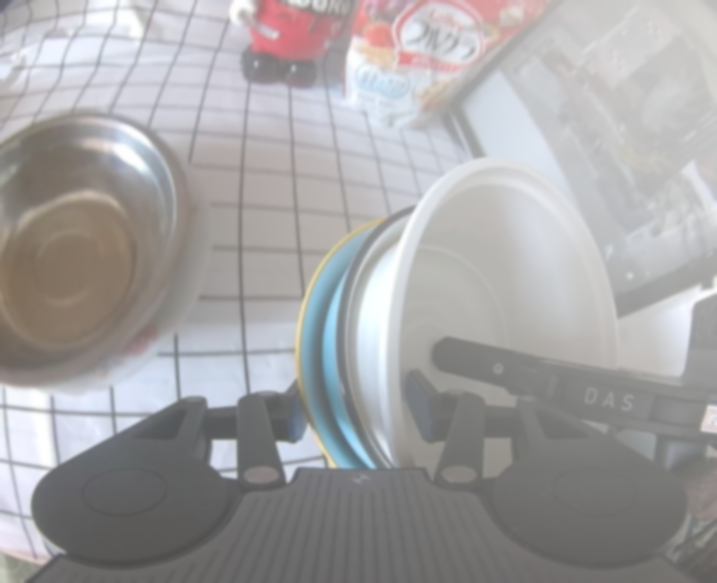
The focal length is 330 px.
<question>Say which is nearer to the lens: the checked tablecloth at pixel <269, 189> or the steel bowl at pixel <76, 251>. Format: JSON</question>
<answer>{"estimate": "steel bowl"}</answer>
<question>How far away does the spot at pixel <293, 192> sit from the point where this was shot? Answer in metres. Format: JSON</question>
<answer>{"estimate_m": 0.280}</answer>
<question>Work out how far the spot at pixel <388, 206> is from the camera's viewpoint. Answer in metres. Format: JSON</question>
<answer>{"estimate_m": 0.324}</answer>
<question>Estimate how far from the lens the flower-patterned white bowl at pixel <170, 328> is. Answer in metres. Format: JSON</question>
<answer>{"estimate_m": 0.167}</answer>
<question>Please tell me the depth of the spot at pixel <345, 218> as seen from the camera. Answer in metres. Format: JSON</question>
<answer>{"estimate_m": 0.295}</answer>
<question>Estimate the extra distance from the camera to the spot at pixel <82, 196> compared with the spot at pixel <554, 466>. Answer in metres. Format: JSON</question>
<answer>{"estimate_m": 0.109}</answer>
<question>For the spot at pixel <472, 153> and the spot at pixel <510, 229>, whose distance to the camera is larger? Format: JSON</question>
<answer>{"estimate": "spot at pixel <472, 153>"}</answer>
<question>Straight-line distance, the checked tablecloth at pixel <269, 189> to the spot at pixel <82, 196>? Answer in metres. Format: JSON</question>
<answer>{"estimate_m": 0.156}</answer>
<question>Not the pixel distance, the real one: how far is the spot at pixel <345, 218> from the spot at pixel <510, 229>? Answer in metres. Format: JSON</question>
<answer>{"estimate_m": 0.171}</answer>
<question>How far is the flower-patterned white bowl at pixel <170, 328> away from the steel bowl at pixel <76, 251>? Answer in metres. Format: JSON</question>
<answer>{"estimate_m": 0.094}</answer>
